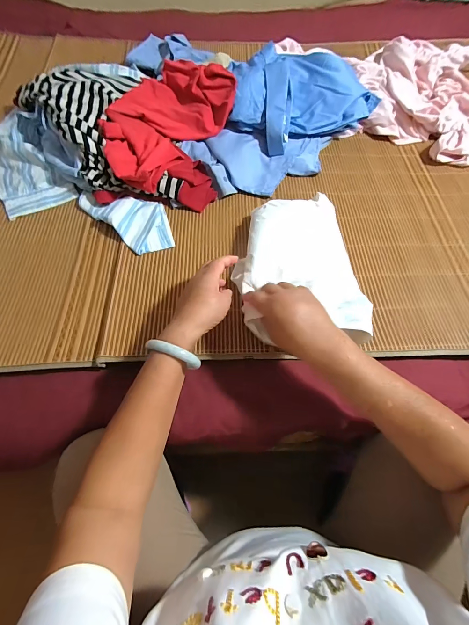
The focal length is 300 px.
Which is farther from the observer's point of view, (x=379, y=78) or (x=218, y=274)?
(x=379, y=78)

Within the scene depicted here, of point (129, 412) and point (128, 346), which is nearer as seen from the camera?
point (129, 412)

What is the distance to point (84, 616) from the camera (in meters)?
0.217

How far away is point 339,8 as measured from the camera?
102.2cm

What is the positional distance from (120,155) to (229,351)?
1.406 ft

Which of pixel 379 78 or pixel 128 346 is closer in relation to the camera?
pixel 128 346

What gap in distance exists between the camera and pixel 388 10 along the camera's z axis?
99.7 cm

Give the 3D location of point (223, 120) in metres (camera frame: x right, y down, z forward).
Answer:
(-0.025, -0.412, 0.634)

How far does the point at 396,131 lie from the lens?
2.344 ft

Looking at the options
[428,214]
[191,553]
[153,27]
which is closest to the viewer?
[191,553]

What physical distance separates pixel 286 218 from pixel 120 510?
47.8 centimetres

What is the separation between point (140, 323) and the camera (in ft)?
1.556

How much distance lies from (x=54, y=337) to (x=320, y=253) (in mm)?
446

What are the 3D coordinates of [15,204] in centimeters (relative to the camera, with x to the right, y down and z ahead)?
(-42.5, -20.9, 57.3)

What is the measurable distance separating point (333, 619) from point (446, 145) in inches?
34.69

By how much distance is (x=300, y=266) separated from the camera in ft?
1.591

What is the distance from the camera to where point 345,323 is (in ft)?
1.401

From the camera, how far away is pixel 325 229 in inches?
20.88

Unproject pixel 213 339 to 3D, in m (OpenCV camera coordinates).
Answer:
(-0.033, 0.042, 0.462)

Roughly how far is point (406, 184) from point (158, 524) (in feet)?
2.611

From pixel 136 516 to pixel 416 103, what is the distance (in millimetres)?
997

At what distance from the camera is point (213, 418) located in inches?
16.70

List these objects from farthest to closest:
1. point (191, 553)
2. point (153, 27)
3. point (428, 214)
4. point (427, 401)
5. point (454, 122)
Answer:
point (153, 27)
point (454, 122)
point (428, 214)
point (191, 553)
point (427, 401)
